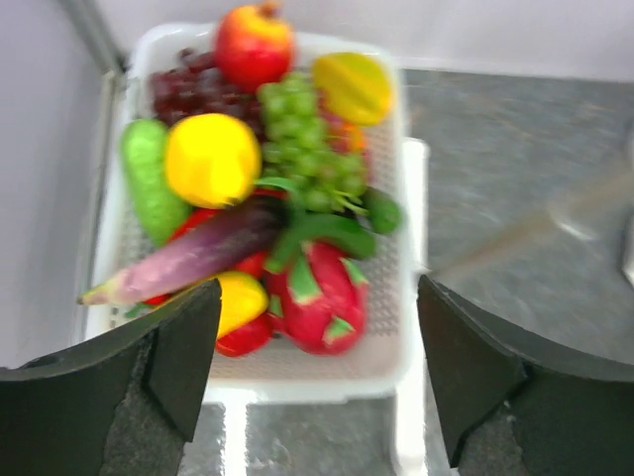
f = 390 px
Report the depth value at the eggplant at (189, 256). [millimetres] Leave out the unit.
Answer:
294
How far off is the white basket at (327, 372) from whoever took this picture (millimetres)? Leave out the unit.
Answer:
337
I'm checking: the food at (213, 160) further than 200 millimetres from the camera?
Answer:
yes
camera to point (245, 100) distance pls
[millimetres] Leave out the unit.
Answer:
354
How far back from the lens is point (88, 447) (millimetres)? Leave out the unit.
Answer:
68
